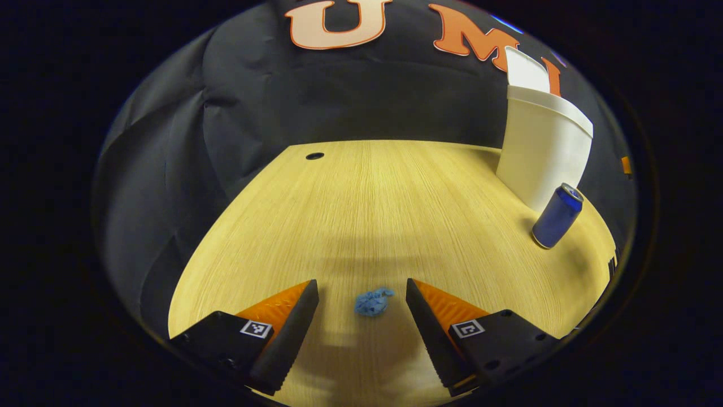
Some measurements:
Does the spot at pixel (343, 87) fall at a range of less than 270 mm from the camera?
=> No
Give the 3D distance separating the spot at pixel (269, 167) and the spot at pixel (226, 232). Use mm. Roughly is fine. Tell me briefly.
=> I'd say 257 mm.
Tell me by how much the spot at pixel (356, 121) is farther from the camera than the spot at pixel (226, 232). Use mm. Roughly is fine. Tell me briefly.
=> About 251 mm further away.
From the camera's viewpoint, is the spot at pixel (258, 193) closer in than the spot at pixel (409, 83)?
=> Yes
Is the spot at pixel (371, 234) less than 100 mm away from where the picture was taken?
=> No
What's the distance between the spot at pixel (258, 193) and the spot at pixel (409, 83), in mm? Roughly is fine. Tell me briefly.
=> About 517 mm.
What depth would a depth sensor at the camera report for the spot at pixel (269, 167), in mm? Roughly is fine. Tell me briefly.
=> 432 mm from the camera.
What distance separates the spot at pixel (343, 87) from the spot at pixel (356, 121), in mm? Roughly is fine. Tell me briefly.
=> Close to 129 mm.
